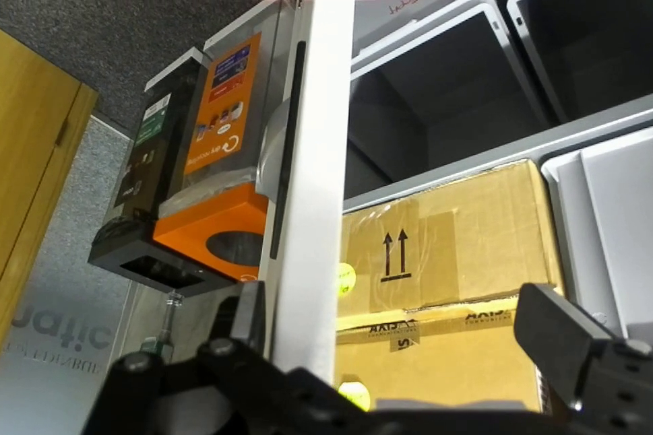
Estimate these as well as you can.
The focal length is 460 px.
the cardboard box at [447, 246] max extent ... 30.0 cm.
